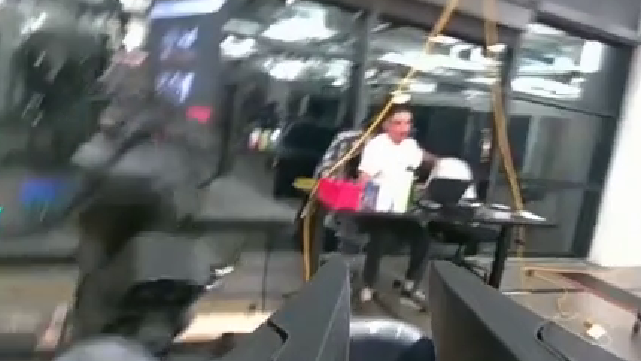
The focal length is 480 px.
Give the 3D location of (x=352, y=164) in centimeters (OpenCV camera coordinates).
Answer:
(20.0, -9.3, 291.1)

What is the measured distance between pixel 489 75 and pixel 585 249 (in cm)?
237.7

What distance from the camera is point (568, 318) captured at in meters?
3.457

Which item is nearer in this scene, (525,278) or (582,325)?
(582,325)

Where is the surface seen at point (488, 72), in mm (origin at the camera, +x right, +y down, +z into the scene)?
(1600, -1026, 4512)

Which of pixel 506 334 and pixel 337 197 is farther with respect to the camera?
pixel 337 197

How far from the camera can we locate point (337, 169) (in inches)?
111.29

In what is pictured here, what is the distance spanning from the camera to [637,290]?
4.322 m

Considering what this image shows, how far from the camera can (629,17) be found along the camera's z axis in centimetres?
479.5

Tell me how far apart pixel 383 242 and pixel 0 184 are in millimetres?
2417

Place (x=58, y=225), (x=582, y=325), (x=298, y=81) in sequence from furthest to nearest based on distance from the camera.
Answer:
(x=298, y=81) > (x=582, y=325) > (x=58, y=225)

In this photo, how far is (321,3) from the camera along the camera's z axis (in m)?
3.898

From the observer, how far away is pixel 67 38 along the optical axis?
3385mm

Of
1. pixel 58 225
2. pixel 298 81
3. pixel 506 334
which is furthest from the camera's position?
pixel 298 81

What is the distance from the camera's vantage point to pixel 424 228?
3.414 meters

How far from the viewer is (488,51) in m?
4.467

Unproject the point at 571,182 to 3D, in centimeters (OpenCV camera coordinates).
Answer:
(274.5, 2.4, 508.0)

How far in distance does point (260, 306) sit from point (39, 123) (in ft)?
6.398

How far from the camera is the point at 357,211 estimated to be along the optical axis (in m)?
2.591

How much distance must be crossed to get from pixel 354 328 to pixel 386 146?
2.348m

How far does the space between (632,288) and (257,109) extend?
3862 mm

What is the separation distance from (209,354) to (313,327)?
77.6 centimetres

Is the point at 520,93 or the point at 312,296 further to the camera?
the point at 520,93
